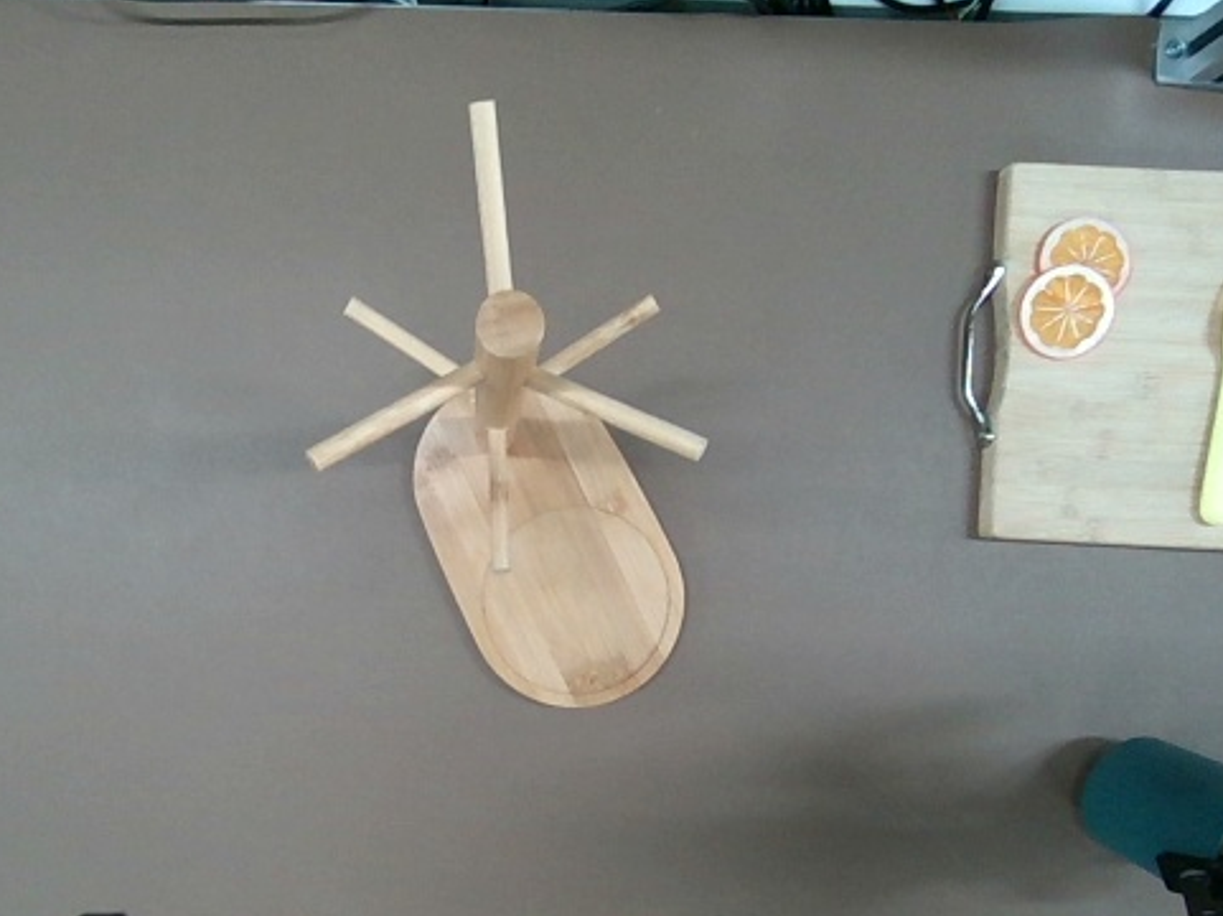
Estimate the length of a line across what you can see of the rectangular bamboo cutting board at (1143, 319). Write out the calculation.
Physical span ~ 23.6 cm
Endpoints: (1132, 543), (1151, 172)
Span in pixels = sqrt((1151 - 1132)**2 + (543 - 172)**2) = 371 px
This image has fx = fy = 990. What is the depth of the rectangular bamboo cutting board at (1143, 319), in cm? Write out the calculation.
Depth = focal length * physical span / span in pixels = 990 * 23.6 / 371 = 63.0 cm
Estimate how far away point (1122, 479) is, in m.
0.627
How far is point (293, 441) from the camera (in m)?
0.630
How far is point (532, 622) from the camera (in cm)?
63.0
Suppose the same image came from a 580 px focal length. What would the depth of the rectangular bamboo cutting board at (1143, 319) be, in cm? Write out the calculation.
Depth = focal length * physical span / span in pixels = 580 * 23.6 / 371 = 36.9 cm
